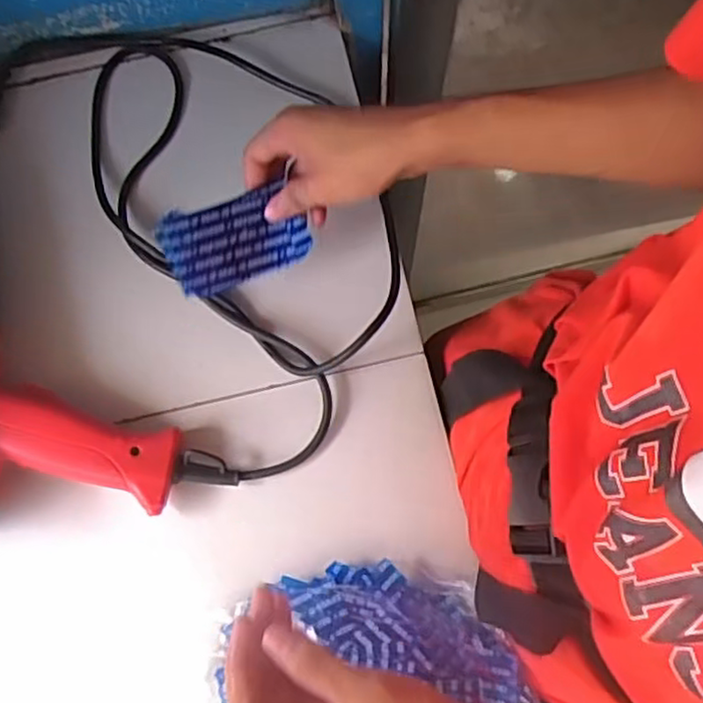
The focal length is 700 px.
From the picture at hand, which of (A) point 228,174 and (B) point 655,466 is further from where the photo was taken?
(A) point 228,174

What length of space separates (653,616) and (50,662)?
17.61 inches

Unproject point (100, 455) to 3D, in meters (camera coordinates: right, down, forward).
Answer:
(-0.167, 0.069, 0.466)

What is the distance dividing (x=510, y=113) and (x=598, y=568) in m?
0.246

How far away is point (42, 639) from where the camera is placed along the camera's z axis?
530 millimetres

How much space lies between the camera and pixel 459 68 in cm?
157.7

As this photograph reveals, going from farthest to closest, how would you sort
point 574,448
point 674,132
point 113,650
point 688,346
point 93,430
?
1. point 113,650
2. point 93,430
3. point 674,132
4. point 574,448
5. point 688,346

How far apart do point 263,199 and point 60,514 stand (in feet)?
0.957

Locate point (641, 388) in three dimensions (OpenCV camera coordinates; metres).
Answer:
(0.120, 0.015, 0.288)

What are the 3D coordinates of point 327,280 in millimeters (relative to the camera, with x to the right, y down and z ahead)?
(-18, -55, 541)

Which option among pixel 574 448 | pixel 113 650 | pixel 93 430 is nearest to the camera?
pixel 574 448

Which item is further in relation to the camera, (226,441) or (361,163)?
(226,441)

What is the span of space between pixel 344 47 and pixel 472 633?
0.462 m

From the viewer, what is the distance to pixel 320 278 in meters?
0.543

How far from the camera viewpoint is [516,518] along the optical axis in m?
0.363

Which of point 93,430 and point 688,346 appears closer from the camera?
point 688,346

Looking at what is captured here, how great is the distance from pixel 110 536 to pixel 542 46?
1.463 m

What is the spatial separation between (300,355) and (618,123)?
25.5 centimetres

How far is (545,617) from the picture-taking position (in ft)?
1.197

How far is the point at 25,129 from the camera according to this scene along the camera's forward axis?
21.70 inches

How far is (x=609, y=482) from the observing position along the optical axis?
30.0 centimetres

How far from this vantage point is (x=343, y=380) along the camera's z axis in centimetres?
50.8

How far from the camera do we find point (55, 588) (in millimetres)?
539
